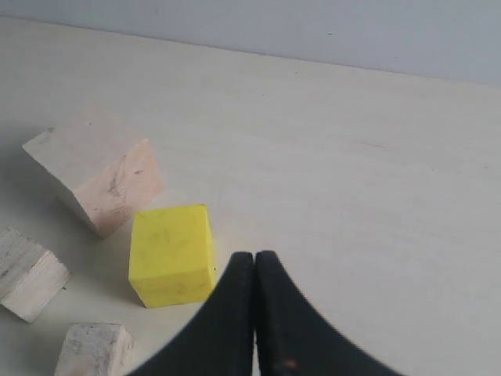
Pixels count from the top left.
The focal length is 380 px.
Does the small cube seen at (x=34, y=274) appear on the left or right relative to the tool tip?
Left!

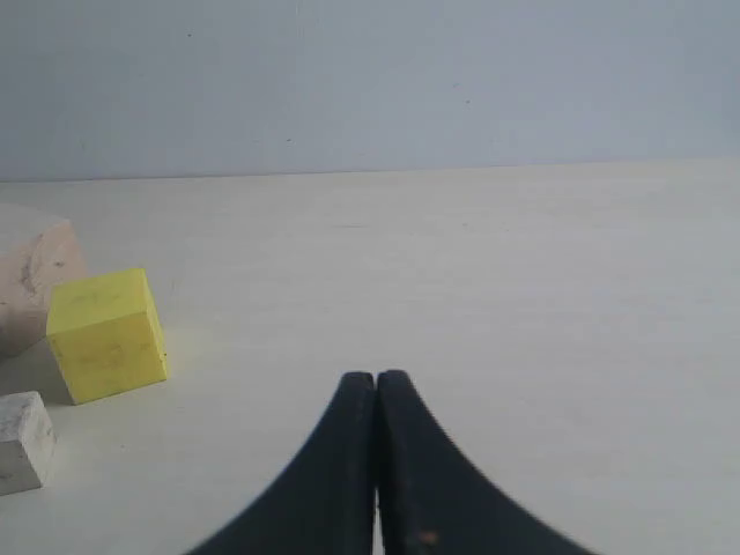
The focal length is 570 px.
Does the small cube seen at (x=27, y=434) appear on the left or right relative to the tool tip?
Left!

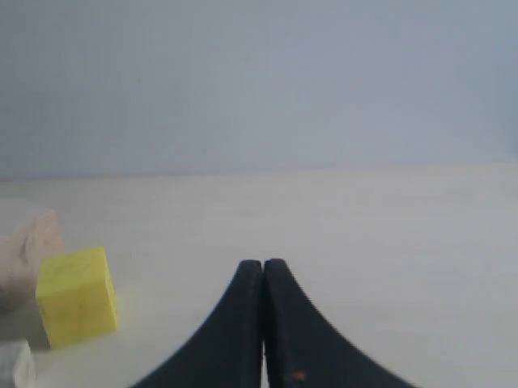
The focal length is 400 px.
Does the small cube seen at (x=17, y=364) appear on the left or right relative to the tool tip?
Left!

